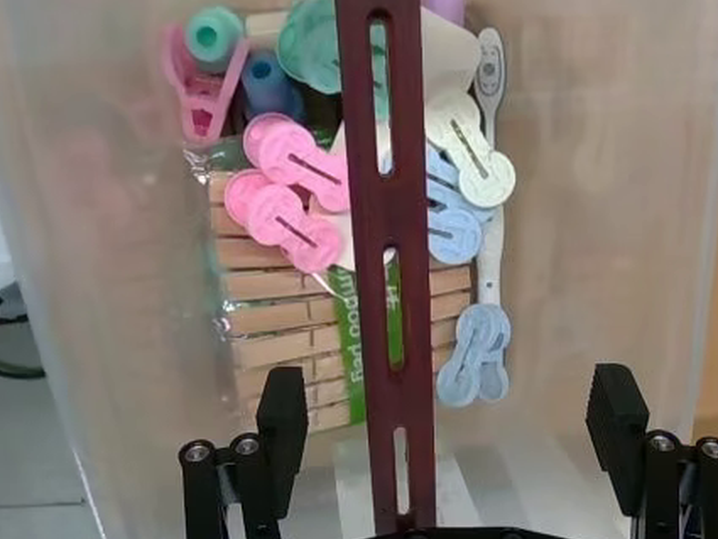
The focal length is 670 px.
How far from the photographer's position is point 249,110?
297 millimetres

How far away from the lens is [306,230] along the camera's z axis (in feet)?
0.948

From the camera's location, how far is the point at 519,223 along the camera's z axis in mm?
342

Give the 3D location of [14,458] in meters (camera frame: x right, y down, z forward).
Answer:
(-0.481, 0.265, 0.936)

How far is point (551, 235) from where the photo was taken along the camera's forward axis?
1.127 ft

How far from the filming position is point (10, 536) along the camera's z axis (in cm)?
97.3

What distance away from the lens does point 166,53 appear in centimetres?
27.9

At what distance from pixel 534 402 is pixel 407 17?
0.277 m

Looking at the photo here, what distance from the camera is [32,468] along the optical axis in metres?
0.942

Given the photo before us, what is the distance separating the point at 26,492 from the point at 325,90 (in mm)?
910

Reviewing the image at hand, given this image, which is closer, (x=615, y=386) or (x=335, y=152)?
(x=615, y=386)

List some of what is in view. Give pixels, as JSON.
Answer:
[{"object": "bar", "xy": [380, 168]}]

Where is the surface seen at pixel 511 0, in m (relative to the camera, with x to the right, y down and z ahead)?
(0.069, -0.121, 0.303)

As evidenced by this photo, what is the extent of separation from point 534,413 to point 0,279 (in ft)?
1.549

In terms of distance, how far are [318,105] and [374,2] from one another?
161 millimetres

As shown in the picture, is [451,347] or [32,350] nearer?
[451,347]

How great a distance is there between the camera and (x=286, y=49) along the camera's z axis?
0.275 m
